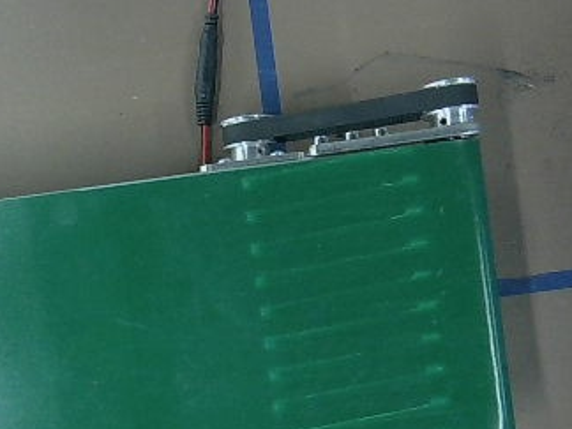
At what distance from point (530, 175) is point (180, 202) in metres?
0.195

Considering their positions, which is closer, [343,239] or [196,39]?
[343,239]

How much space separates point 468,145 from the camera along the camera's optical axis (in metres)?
0.385

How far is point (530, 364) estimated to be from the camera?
1.464 feet

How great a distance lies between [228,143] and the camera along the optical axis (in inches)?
16.04

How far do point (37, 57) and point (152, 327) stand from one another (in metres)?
0.169

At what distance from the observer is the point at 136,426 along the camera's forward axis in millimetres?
367

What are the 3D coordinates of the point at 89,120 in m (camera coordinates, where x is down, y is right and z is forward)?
(-0.050, -0.106, 0.440)

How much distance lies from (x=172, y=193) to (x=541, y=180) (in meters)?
0.204

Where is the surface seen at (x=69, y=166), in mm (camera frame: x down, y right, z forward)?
(-26, -117, 438)

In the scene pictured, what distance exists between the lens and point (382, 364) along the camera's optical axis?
37.7cm

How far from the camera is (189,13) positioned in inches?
17.58

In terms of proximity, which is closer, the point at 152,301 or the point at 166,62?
the point at 152,301

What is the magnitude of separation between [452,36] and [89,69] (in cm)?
19.6

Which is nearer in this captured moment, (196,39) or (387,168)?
(387,168)

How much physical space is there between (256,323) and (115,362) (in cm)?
6.8

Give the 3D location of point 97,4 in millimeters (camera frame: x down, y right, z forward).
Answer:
(-112, -101, 444)

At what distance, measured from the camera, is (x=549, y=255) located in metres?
0.450

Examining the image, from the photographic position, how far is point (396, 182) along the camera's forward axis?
38.2 cm

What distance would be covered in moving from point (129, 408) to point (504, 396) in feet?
0.569

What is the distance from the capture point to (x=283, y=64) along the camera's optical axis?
44.8cm
